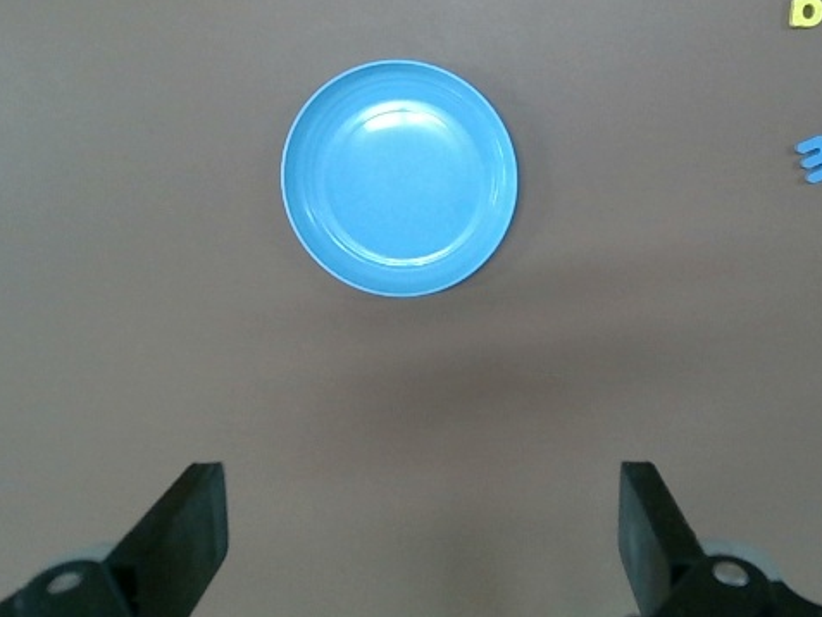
sideways + vertical offset from gripper axis to the blue plate at (x=398, y=157)
left 4.9 cm, up 8.3 cm
How far is the blue plate at (x=398, y=157) in front of your fingers, counting only the direction they point?
41.6 cm
